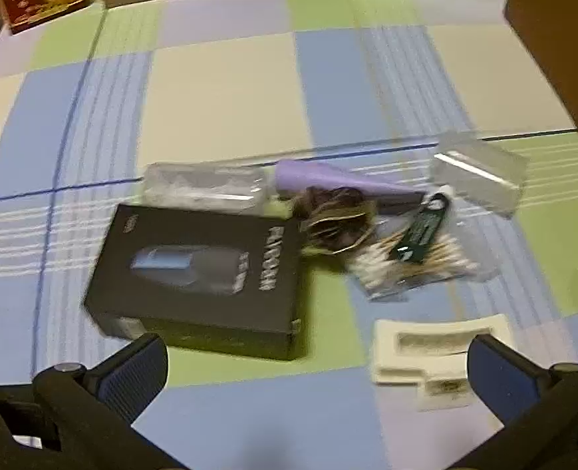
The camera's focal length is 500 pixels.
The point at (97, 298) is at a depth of 11.1 inches.
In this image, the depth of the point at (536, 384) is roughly 3.8 inches.
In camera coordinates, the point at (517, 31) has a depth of 19.4 inches.
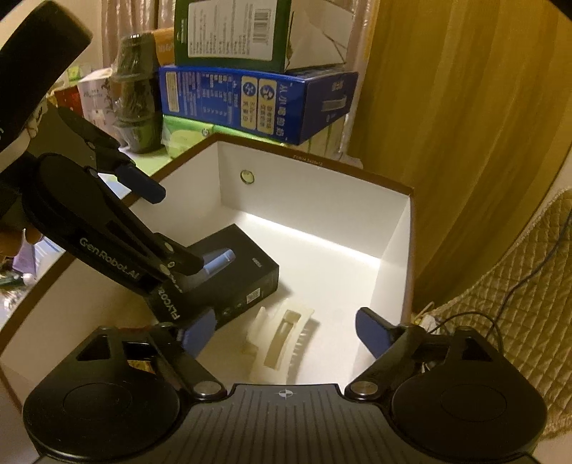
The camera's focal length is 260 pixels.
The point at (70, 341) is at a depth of 6.9 inches.
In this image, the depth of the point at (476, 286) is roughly 21.2 inches.
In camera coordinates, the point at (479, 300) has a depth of 20.0 inches.
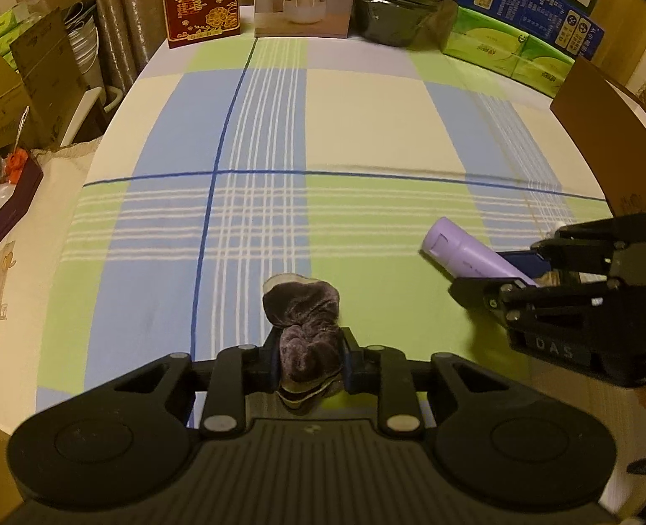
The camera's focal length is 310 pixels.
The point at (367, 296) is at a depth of 7.7 inches.
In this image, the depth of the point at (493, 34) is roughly 13.2 inches.
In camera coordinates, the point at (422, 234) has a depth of 8.8 inches.
